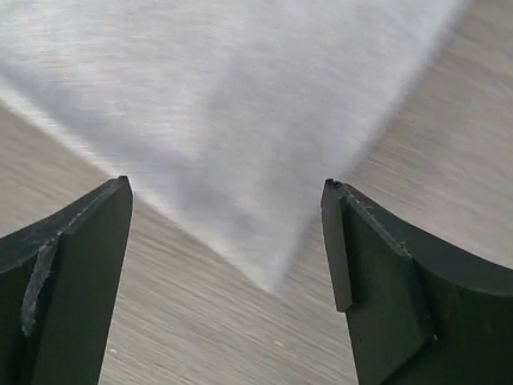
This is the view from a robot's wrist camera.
the light grey cloth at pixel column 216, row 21 camera range (millimeters) = 246
left/right shift for the light grey cloth (millimeters) = 8 left
